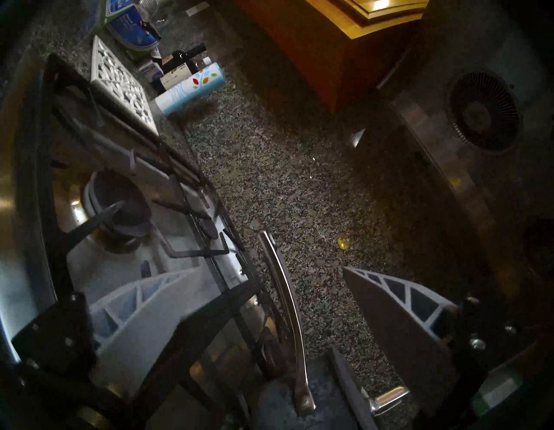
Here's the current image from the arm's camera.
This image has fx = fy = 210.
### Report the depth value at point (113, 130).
23.5 centimeters

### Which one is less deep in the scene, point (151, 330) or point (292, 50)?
Point (151, 330)

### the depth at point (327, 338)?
54.9 centimeters

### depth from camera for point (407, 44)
45.3 centimeters

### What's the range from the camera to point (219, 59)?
74.0 centimeters

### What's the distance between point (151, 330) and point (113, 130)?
27.2 centimeters

